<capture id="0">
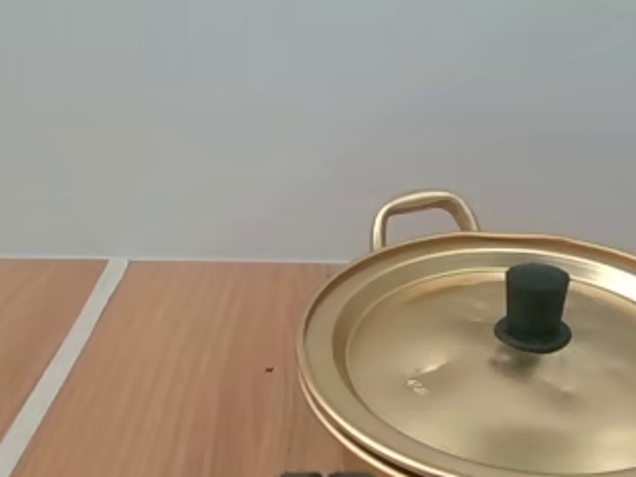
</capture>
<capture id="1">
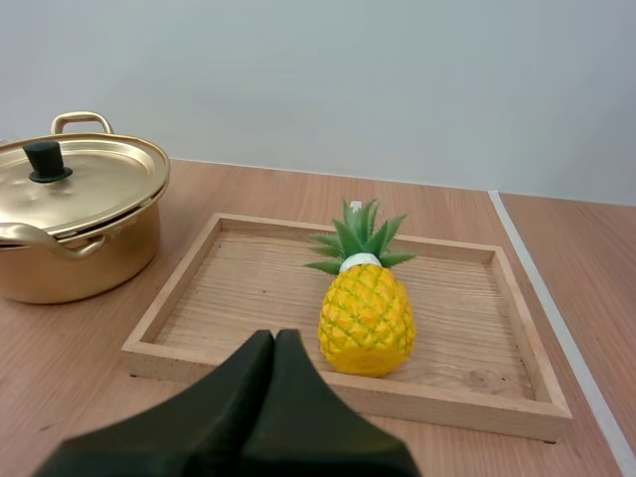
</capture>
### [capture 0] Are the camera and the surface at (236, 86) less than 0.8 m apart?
yes

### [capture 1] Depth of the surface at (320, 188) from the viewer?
The range from the camera to the surface at (320, 188) is 0.449 m.

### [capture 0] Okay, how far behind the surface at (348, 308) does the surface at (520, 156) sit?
The front-to-back separation from the surface at (348, 308) back to the surface at (520, 156) is 0.153 m.

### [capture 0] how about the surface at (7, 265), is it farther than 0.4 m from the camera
yes

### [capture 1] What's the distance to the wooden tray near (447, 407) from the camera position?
The distance between the lens and the wooden tray near (447, 407) is 0.217 m.

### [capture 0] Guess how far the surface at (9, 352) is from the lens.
The camera's distance to the surface at (9, 352) comes out to 0.417 m.

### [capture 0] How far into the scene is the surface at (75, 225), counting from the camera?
The camera sees the surface at (75, 225) at a depth of 0.500 m.

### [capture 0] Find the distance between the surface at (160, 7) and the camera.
The surface at (160, 7) has a depth from the camera of 0.439 m.

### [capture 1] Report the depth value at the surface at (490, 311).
The z-distance from the camera to the surface at (490, 311) is 0.291 m.

